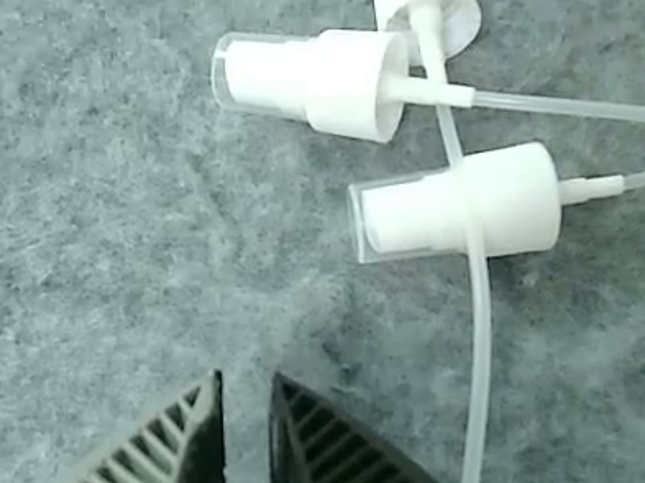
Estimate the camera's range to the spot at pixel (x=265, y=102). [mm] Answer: 169 mm.
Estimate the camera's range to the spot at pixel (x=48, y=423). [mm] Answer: 158 mm.
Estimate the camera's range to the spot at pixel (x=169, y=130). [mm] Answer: 179 mm.
